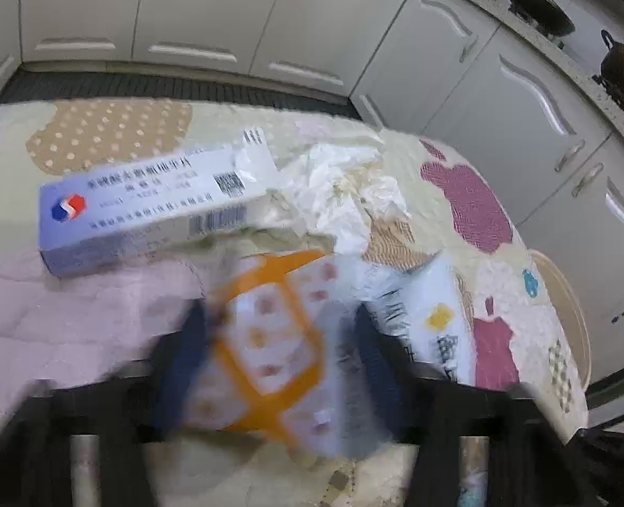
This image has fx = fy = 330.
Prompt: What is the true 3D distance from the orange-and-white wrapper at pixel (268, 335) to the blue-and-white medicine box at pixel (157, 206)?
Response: About 7.6 centimeters

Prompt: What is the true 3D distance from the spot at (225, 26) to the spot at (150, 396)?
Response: About 121.3 centimeters

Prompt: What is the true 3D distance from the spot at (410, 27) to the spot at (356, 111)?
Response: About 46.8 centimeters

